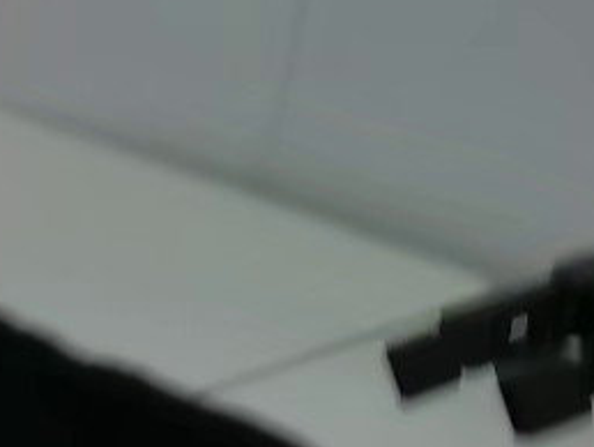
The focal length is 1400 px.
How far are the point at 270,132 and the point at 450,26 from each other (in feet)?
0.551

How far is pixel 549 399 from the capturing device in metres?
0.469

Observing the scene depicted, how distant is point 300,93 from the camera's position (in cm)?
105.5

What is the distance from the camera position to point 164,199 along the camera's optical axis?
100.5cm

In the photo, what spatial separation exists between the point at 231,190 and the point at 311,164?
0.067m

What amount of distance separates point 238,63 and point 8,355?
474mm

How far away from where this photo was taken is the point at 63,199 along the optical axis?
0.948 metres

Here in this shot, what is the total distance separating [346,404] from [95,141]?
0.504 meters

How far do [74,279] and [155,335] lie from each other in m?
0.082

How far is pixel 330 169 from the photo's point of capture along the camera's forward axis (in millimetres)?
1052

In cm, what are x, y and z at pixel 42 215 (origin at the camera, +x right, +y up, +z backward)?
(-16.5, 0.5, -90.0)

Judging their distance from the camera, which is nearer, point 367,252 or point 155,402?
point 155,402

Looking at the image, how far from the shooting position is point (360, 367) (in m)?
0.755

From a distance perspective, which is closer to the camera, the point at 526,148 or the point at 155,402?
the point at 155,402

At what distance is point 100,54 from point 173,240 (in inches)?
11.20

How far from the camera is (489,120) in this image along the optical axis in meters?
0.985

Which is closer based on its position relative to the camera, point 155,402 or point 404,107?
point 155,402

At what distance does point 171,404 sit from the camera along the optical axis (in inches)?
24.70

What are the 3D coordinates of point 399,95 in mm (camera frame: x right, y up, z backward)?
(74, 92, -1015)

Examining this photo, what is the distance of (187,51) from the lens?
3.602ft

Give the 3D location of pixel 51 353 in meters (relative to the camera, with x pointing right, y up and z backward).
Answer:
(-0.116, -0.062, -0.661)
